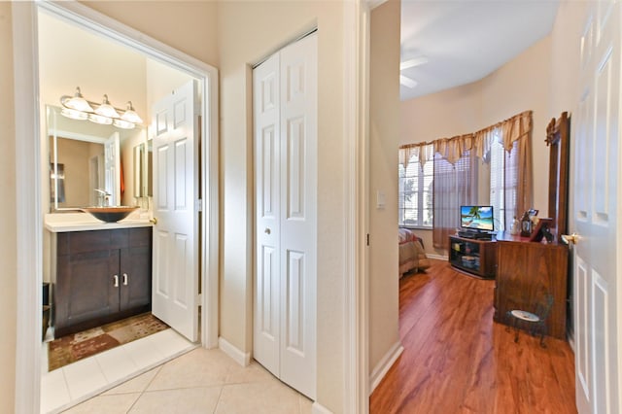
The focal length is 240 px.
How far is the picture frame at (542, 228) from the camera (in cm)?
224.2
